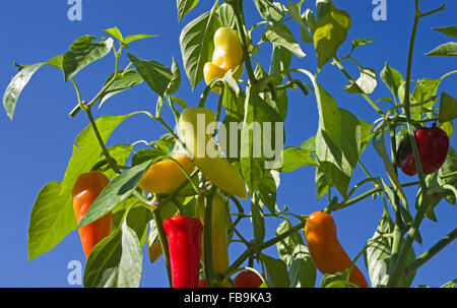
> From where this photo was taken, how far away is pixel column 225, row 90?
around 0.778 m
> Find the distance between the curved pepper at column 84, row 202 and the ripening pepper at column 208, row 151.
around 0.137 m
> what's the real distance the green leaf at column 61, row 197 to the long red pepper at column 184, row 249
around 0.158 m
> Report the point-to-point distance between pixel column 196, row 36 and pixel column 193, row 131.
around 0.166 m
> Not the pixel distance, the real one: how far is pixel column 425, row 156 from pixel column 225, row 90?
around 0.228 m
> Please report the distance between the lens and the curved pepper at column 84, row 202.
around 0.804 m
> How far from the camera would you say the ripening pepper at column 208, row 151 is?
around 0.750 m
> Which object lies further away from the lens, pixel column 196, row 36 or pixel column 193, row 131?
pixel column 196, row 36
